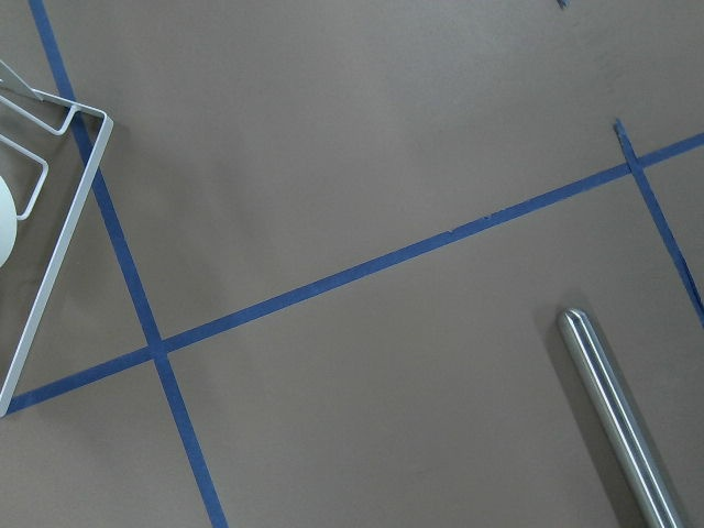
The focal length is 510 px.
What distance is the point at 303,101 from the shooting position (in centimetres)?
40.0

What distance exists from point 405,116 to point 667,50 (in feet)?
0.78

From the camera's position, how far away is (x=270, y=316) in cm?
37.7

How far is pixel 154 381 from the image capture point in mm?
363

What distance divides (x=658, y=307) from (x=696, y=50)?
22.9cm

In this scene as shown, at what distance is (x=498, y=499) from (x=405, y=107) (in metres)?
0.31

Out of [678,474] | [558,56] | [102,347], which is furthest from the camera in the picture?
[558,56]

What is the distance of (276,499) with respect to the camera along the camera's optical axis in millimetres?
361

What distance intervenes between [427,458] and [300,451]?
92 mm

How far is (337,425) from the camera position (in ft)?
1.22

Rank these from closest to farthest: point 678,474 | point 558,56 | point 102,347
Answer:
point 102,347, point 678,474, point 558,56

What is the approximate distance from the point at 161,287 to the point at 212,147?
112 mm

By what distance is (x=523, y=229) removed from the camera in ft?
1.32

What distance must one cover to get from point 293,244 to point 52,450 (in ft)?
0.72

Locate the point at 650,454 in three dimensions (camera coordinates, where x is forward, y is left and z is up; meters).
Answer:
(0.383, -0.224, -0.141)

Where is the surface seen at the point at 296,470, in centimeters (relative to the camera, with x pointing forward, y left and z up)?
(36.4, 4.0, -14.5)

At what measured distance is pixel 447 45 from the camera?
0.42 meters

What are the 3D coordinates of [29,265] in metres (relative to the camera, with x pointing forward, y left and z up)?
(0.365, 0.231, 0.001)

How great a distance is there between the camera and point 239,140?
0.39 meters

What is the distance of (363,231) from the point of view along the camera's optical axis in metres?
0.39

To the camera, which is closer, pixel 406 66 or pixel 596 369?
pixel 596 369

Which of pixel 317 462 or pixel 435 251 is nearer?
pixel 317 462

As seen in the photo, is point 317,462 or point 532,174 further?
point 532,174
